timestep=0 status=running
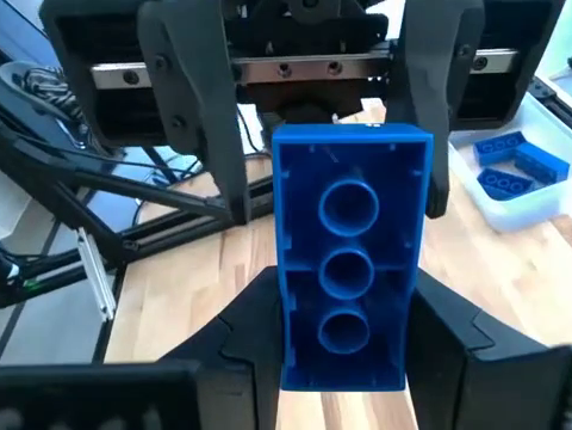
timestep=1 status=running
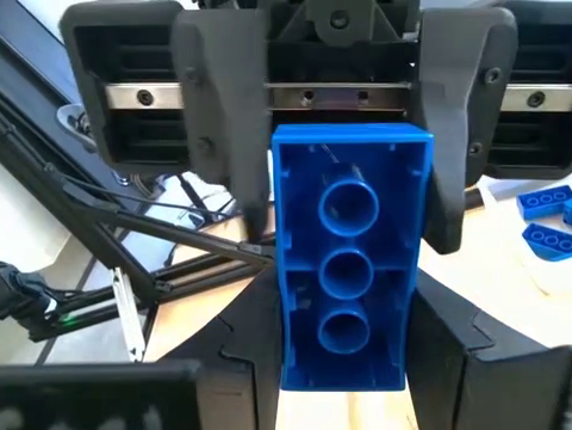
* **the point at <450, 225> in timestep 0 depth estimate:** 50.4 cm
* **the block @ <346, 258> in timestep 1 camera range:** 9.2 cm
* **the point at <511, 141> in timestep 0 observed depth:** 52.7 cm
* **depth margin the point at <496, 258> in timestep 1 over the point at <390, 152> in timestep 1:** 41.2 cm
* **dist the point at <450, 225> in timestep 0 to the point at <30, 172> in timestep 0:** 58.0 cm
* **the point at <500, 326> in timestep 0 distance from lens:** 6.8 cm
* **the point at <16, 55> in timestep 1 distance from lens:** 249.2 cm
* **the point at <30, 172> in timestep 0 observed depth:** 54.8 cm
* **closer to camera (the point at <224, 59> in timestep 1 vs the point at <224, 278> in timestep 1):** the point at <224, 59> in timestep 1
